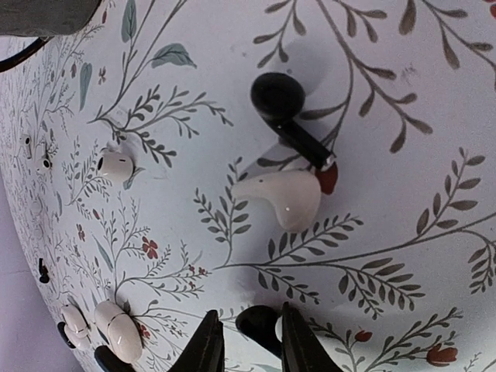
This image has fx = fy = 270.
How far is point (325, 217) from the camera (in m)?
0.078
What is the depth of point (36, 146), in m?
0.230
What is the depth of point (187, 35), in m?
0.091
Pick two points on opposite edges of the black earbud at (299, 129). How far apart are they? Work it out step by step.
Physical size ≈ 3.0 cm
Edges: (263, 74), (325, 168)
Size in the image = sqrt((325 - 263)^2 + (168 - 74)^2) = 113 px
